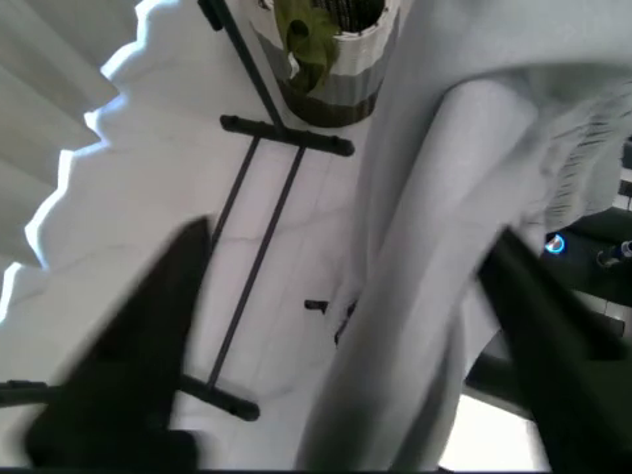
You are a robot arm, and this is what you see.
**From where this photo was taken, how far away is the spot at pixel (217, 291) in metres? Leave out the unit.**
1.132

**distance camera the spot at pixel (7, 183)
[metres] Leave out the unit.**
1.155

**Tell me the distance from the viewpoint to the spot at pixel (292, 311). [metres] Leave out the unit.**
1.084

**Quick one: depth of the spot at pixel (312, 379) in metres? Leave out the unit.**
1.025

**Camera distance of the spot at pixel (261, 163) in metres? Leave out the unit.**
1.221

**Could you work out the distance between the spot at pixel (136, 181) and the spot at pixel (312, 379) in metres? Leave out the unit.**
0.789

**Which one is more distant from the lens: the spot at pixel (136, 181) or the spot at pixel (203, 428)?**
spot at pixel (136, 181)

